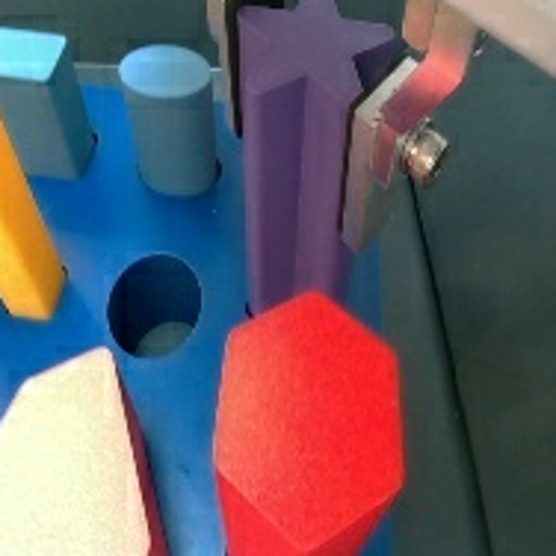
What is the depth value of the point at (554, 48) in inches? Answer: 2.6
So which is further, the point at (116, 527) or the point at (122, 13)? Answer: point at (122, 13)
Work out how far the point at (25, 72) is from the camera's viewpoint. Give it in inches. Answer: 8.2
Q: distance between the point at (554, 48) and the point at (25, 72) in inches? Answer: 8.6
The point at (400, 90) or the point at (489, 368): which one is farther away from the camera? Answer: point at (489, 368)
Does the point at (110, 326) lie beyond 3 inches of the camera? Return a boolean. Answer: true
